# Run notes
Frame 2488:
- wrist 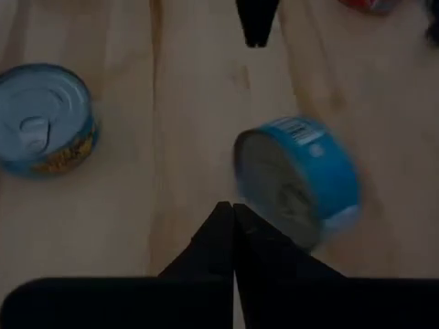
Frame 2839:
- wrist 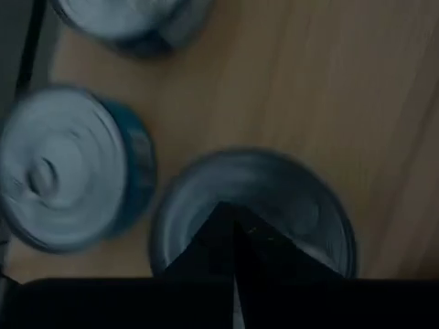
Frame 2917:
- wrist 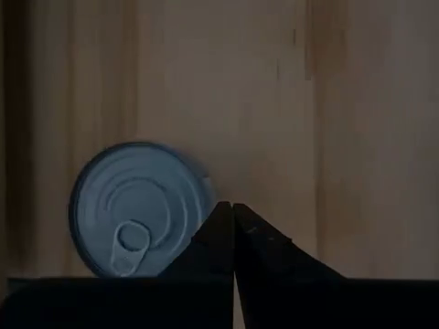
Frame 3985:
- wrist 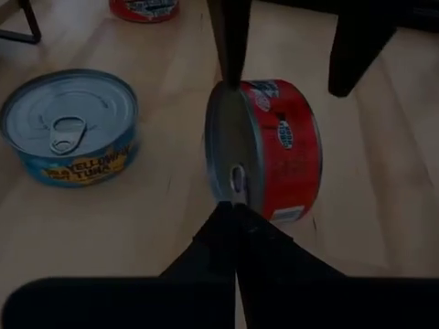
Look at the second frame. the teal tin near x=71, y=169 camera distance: 138 millimeters.
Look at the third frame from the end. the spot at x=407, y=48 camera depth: 132 millimeters.
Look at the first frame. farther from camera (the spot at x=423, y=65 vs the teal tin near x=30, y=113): The spot at x=423, y=65.
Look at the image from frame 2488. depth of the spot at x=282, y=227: 195 millimeters.
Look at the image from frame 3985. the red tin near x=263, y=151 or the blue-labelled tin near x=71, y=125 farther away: The blue-labelled tin.
